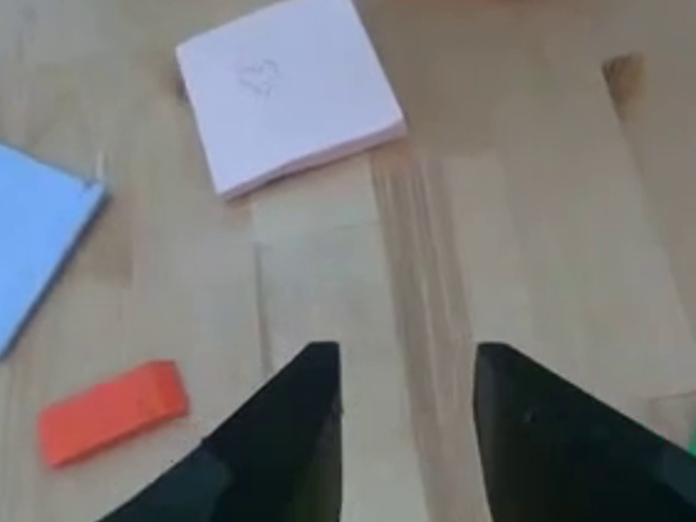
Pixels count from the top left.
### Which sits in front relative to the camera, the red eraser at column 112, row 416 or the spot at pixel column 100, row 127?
The red eraser at column 112, row 416 is nearer the lens.

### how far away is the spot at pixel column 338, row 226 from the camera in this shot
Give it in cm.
Around 29.3 cm.

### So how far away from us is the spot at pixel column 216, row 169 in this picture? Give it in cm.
Approximately 30.4 cm.

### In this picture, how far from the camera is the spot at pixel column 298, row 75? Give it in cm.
Roughly 31.0 cm from the viewpoint.

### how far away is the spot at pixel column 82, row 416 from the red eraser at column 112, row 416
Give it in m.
They're about 0.011 m apart.

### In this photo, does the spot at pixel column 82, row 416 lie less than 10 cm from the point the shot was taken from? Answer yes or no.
No

